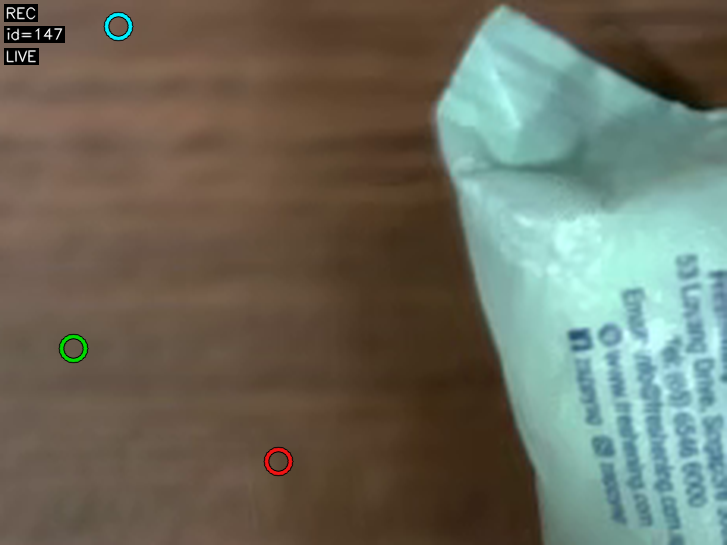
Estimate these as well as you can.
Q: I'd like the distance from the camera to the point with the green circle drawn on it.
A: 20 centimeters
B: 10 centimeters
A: B
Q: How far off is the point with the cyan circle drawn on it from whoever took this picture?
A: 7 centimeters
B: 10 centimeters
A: B
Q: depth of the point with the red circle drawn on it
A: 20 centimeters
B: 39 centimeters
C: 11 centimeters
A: C
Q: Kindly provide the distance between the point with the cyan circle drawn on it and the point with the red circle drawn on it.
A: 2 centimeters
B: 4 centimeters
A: B
